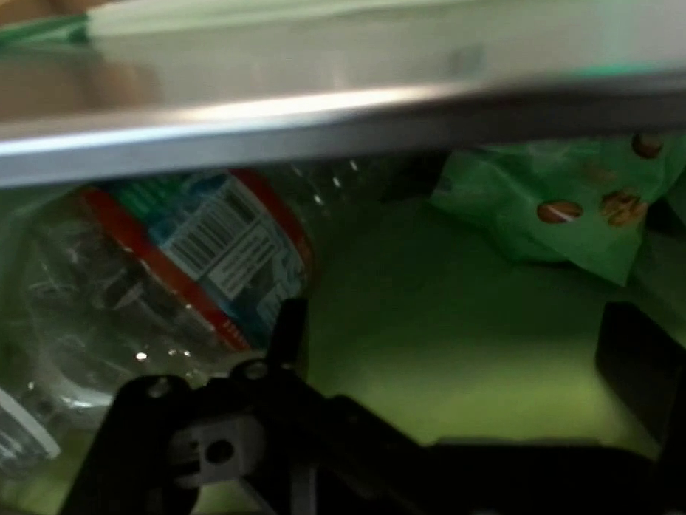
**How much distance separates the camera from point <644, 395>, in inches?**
5.3 inches

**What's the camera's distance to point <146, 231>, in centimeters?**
14.7 centimeters

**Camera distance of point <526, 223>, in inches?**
7.6 inches

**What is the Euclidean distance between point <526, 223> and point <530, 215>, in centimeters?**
0.4 centimeters

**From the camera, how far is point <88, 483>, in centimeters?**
8.3 centimeters

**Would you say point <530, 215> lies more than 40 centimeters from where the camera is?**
No

